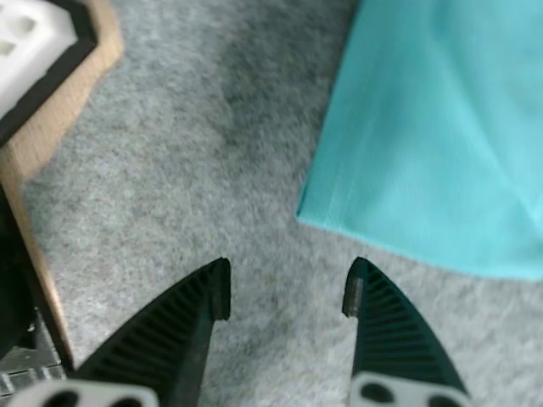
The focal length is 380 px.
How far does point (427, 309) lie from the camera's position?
160mm

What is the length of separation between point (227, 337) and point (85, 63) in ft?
0.378

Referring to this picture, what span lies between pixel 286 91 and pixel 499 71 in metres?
0.076

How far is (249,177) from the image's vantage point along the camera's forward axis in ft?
0.464

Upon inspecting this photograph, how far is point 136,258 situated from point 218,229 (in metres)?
0.034

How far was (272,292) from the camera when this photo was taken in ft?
0.506

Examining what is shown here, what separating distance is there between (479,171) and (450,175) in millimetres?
11

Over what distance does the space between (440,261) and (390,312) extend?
0.064 m

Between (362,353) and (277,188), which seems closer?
(362,353)

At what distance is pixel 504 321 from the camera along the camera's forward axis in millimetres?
164

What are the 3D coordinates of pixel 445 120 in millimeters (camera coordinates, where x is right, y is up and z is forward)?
(60, 30, 139)

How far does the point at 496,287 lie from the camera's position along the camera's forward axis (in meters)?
0.159

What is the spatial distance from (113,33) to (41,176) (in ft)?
0.185

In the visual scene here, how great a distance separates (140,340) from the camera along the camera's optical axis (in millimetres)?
89

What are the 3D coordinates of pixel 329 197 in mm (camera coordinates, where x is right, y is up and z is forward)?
(19, 3, 143)

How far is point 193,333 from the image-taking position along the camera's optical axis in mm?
93

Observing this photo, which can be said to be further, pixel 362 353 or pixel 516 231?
pixel 516 231

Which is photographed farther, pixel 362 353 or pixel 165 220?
pixel 165 220

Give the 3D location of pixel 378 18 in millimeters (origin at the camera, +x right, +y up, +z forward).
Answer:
(34, 62, 129)

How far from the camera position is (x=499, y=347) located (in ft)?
0.547

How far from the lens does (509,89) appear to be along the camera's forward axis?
5.43 inches
